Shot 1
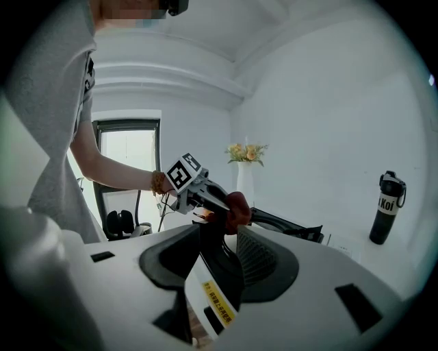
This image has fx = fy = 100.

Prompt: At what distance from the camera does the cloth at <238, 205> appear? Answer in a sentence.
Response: The camera's distance to the cloth at <238, 205> comes out to 23.9 cm.

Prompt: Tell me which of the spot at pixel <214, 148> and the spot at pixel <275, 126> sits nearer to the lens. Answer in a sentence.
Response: Of the two, the spot at pixel <214, 148> and the spot at pixel <275, 126>, the one nearest the camera is the spot at pixel <275, 126>.

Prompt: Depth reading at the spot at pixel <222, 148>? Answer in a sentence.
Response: The depth at the spot at pixel <222, 148> is 152.9 cm.

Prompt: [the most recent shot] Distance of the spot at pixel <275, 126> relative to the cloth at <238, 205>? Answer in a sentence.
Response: The distance of the cloth at <238, 205> from the spot at pixel <275, 126> is about 107.2 cm.

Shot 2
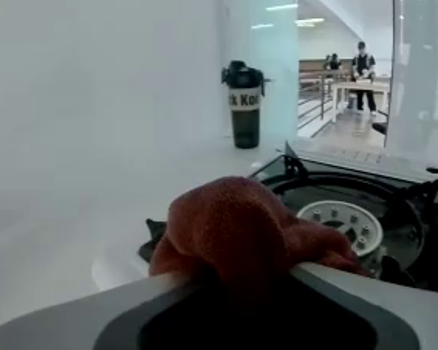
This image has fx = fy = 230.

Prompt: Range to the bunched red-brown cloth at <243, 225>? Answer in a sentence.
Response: The distance from the camera to the bunched red-brown cloth at <243, 225> is 9.6 cm.

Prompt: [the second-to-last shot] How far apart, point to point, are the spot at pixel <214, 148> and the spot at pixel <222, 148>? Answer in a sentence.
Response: A string stretched from the spot at pixel <214, 148> to the spot at pixel <222, 148> would measure 14.3 cm.

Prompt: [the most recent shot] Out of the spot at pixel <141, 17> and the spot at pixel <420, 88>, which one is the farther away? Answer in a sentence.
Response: From the camera's viewpoint, the farther of the spot at pixel <141, 17> and the spot at pixel <420, 88> is the spot at pixel <420, 88>.

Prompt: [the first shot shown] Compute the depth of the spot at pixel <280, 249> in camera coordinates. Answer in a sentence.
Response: The camera sees the spot at pixel <280, 249> at a depth of 5.4 cm.

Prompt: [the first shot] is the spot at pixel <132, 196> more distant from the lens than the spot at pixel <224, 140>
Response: Nope.

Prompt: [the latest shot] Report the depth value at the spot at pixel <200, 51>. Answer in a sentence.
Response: The distance between the lens and the spot at pixel <200, 51> is 114.1 cm.

